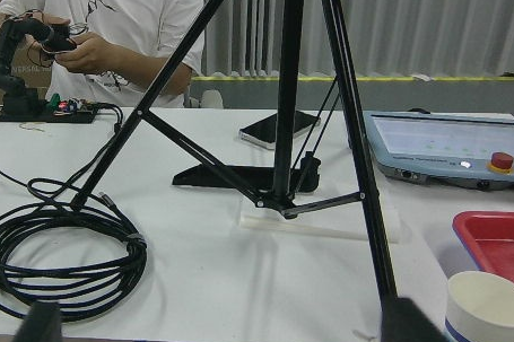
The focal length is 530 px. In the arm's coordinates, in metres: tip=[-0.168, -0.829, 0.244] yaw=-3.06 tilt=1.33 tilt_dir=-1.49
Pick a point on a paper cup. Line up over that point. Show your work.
Paper cup: pixel (488, 308)
Spot straight below the gripper: below the picture
Error right in the picture ≈ 0.259 m
Error up in the picture ≈ 0.246 m
Picture right, in the arm's axes = (cos(yaw), sin(yaw)) = (cos(-3.06), sin(-3.06)) = (-0.997, -0.082)
Picture up, in the arm's axes = (-sin(yaw), cos(yaw)) = (0.082, -0.997)
Move = error right × picture right + error up × picture up = 0.259 × (-0.997, -0.082) + 0.246 × (0.082, -0.997) = (-0.238, -0.267) m
Goal = tip + move = (-0.168, -0.829) + (-0.238, -0.267) = (-0.406, -1.096) m
Distance to move = √((-0.238)² + (-0.267)²) = 0.358 m
Already lined up (within 0.02 m)? 0.358 ≥ 0.02, so no
